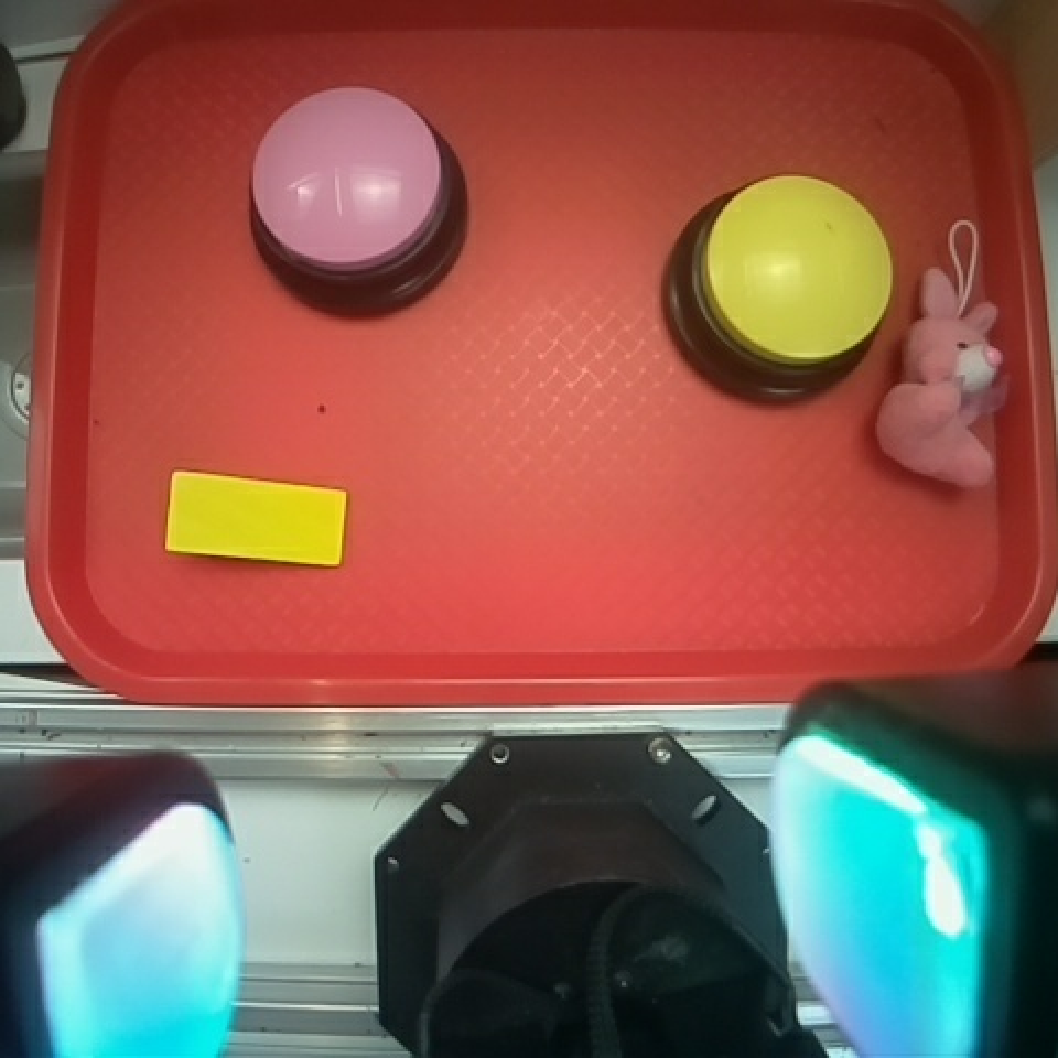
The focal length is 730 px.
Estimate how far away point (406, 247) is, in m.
0.267
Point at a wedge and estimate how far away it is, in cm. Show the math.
Pixel: (256, 516)
Opposite edges: (169, 511), (344, 527)
Size in the image = √((344 − 169)² + (527 − 511)²) = 176 px
Real size ≈ 6.4 cm
Depth = focal length × real size ÷ size in the image = 730 × 6.4 ÷ 176 = 26.5 cm
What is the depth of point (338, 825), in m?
0.279
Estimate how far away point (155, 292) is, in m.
0.292
